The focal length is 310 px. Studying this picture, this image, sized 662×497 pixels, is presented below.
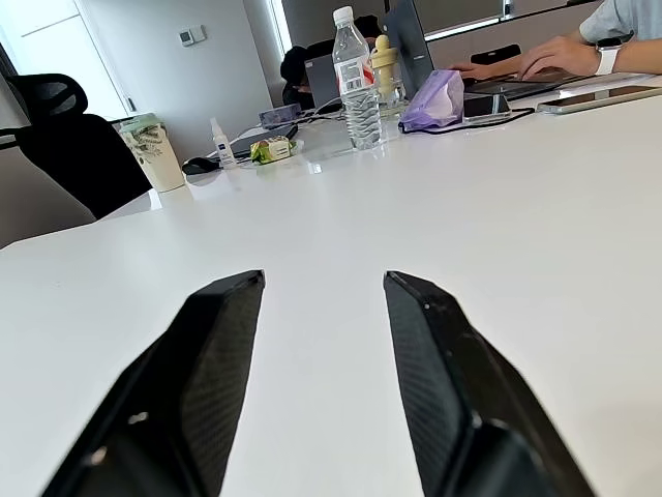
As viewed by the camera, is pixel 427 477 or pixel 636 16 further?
pixel 636 16

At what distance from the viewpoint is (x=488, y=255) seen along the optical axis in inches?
8.90

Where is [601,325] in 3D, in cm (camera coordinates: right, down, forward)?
(13.2, 3.0, 15.4)

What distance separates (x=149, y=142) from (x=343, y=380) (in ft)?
2.208

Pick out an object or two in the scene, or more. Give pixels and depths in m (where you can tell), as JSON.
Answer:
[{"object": "cup", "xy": [154, 154], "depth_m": 0.641}, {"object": "purple pouch", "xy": [433, 101], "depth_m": 0.587}, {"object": "black chair", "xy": [72, 146]}, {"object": "spray bottle", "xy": [219, 140], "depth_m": 0.735}, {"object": "water bottle", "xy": [358, 83]}]

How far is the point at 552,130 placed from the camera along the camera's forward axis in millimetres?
424

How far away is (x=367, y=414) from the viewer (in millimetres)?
144

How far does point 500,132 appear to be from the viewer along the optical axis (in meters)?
0.487

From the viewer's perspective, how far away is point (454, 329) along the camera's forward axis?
6.4 centimetres

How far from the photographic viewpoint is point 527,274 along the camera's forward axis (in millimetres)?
199

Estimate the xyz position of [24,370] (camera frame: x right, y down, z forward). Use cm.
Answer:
(-24.3, 8.2, 24.3)

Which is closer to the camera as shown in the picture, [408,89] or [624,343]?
[624,343]

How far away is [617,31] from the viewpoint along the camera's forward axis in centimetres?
80.7

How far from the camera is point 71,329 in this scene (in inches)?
11.04

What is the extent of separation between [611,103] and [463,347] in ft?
2.056

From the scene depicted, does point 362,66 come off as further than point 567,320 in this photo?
Yes

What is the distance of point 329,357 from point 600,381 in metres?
0.124

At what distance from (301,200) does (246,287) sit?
1.203ft
